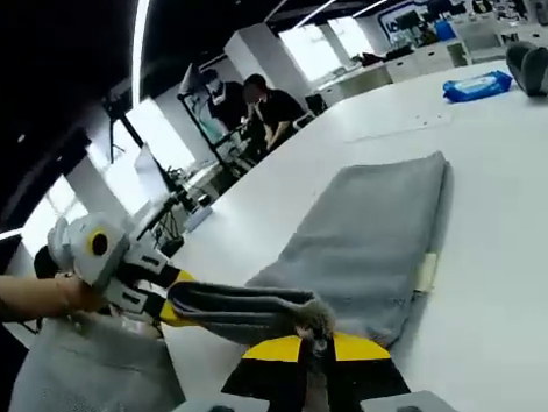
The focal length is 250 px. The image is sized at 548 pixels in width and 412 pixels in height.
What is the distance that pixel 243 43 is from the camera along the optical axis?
369.0cm

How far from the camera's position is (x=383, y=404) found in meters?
0.043

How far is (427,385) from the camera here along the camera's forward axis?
0.326ft

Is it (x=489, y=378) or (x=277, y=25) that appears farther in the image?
(x=277, y=25)

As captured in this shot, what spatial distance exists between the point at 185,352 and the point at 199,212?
1.813 feet

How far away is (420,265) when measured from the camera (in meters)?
0.178

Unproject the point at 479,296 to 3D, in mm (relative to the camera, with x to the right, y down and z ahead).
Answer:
(145, 63, 120)

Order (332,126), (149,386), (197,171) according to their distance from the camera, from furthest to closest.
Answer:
(197,171), (332,126), (149,386)

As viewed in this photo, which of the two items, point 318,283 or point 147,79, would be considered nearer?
point 318,283

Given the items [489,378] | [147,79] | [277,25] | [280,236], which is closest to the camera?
[489,378]

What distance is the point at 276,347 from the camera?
3.37 inches

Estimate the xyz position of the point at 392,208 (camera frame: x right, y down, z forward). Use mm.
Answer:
(128, 2, 246)

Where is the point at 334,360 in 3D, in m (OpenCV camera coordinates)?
(0.020, 0.054, 0.072)

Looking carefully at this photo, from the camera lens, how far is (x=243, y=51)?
12.643 feet

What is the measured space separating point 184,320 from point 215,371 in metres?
0.078

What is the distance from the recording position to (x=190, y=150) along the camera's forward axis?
446.5 centimetres

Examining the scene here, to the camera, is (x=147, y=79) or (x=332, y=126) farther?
(x=147, y=79)

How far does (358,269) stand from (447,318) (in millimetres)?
95

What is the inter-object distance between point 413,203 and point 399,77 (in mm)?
2698

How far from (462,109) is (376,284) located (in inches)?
16.65

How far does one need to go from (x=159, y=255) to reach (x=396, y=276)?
246 mm

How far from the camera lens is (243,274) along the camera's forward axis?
13.99 inches

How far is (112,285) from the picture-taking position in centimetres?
22.2
